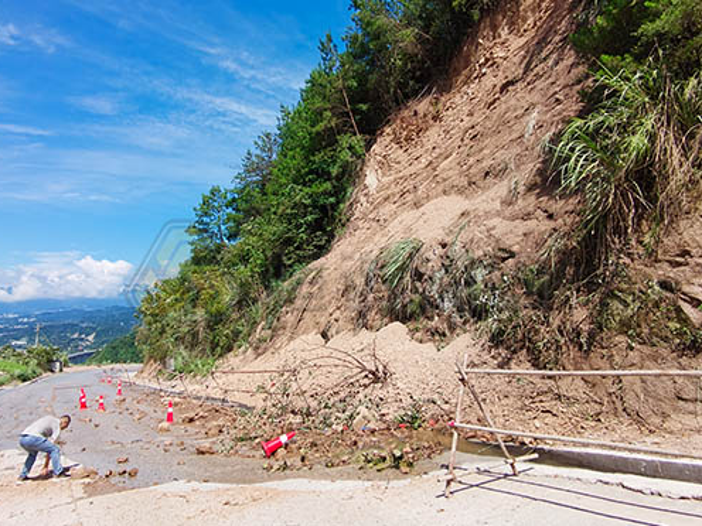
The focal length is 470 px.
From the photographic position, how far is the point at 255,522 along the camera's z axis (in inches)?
175

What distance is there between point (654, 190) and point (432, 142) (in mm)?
8623

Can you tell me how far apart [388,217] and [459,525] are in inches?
393

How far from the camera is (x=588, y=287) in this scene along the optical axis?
6.30 meters

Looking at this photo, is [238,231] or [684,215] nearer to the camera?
[684,215]

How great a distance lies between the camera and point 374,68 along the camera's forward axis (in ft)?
54.4

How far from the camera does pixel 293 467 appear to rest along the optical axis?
626 centimetres

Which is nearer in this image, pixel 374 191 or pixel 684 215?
pixel 684 215

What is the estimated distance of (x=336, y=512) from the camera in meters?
4.57

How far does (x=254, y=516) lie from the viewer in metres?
4.59

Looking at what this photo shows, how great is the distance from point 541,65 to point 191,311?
19.2 meters

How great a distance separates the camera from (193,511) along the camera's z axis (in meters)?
4.87

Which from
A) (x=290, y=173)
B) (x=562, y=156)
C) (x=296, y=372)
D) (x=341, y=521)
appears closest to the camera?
(x=341, y=521)

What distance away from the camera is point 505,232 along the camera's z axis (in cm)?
797

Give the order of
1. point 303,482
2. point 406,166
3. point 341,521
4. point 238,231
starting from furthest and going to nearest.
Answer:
point 238,231 > point 406,166 > point 303,482 > point 341,521

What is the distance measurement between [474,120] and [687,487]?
33.2ft

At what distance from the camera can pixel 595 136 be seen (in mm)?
7154

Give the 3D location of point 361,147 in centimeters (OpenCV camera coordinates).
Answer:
(35, -399, 1636)

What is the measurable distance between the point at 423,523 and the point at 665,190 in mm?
4749

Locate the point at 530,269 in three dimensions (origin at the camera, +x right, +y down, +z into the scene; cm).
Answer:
(266, 9, 712)

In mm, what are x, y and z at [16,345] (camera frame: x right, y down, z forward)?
(-41581, 10268, 57372)

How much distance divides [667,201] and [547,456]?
11.0 ft

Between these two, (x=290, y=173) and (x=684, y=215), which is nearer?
(x=684, y=215)
